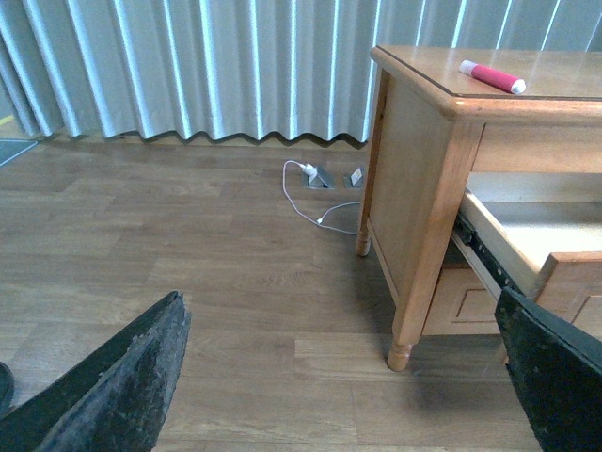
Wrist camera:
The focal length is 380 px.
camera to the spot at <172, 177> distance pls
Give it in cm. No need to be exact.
approx. 143 cm
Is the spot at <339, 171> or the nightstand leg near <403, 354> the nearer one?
the nightstand leg near <403, 354>
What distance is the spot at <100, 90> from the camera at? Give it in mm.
approx. 1554 mm
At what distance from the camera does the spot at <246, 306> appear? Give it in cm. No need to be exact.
approx. 86 cm
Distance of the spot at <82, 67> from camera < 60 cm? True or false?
false
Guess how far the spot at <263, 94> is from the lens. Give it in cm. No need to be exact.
approx. 160 cm
